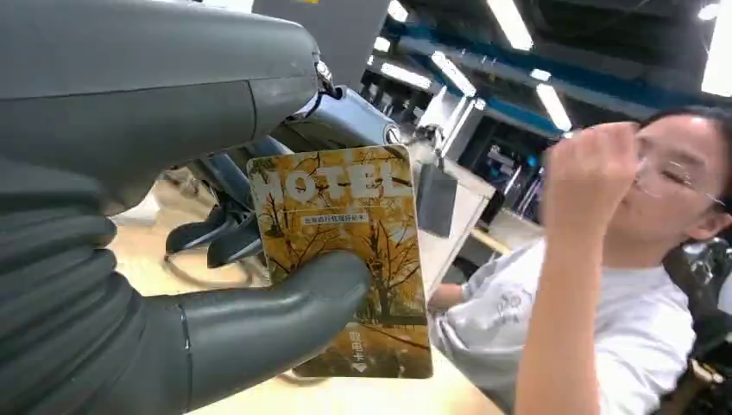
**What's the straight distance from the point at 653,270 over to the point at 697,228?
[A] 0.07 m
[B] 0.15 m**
[A]

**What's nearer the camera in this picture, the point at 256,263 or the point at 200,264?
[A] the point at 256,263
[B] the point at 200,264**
[B]

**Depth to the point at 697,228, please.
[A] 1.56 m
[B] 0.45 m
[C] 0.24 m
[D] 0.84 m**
[B]

